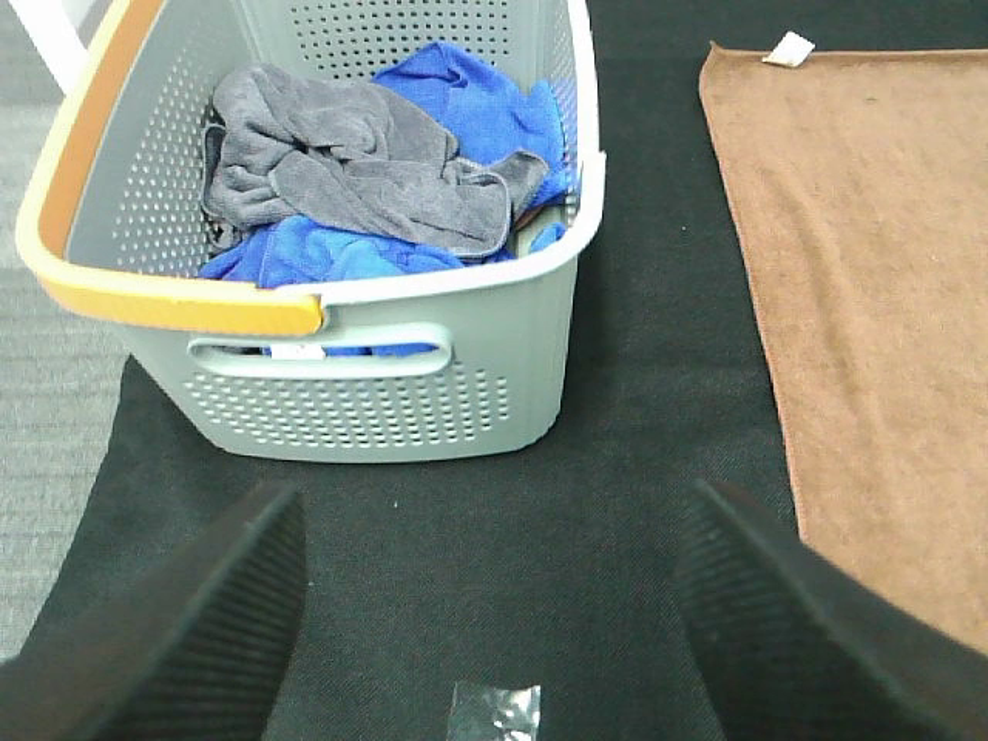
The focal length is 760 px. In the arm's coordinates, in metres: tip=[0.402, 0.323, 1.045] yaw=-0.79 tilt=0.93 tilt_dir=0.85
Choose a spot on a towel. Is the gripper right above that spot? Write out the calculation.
Towel: pixel (341, 153)
Spot straight below the gripper: (530, 732)
Error right in the picture ≈ -0.120 m
Error up in the picture ≈ 0.346 m
Picture right, in the arm's axes = (cos(yaw), sin(yaw)) = (cos(-0.79), sin(-0.79)) = (0.704, -0.710)
Picture up, in the arm's axes = (-sin(yaw), cos(yaw)) = (0.710, 0.704)
Move = error right × picture right + error up × picture up = -0.120 × (0.704, -0.710) + 0.346 × (0.710, 0.704) = (0.161, 0.329) m
Target = tip + move = (0.402, 0.323) + (0.161, 0.329) = (0.563, 0.652) m
Distance to move = √(0.161² + 0.329²) = 0.366 m
Lined up (within 0.02 m)? 0.366 ≥ 0.02, so no
